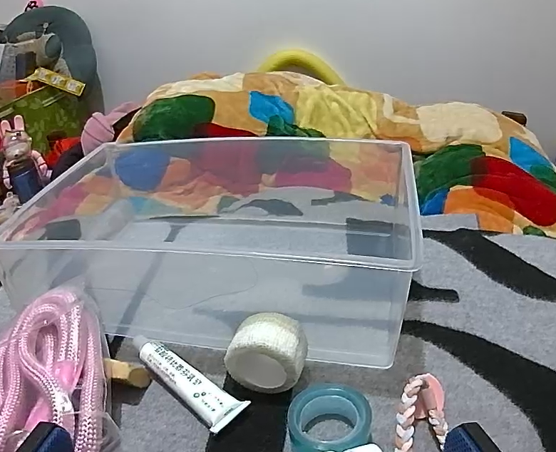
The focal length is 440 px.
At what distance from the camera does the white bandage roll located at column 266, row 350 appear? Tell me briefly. The white bandage roll located at column 266, row 350 is at a depth of 20.0 cm.
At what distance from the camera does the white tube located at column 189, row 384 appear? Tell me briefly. The white tube located at column 189, row 384 is at a depth of 21.0 cm.
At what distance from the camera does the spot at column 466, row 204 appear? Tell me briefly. The spot at column 466, row 204 is at a depth of 61.0 cm.
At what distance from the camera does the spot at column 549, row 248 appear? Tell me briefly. The spot at column 549, row 248 is at a depth of 31.7 cm.
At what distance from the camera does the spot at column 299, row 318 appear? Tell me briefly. The spot at column 299, row 318 is at a depth of 21.6 cm.
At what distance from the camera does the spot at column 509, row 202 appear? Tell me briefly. The spot at column 509, row 202 is at a depth of 61.4 cm.
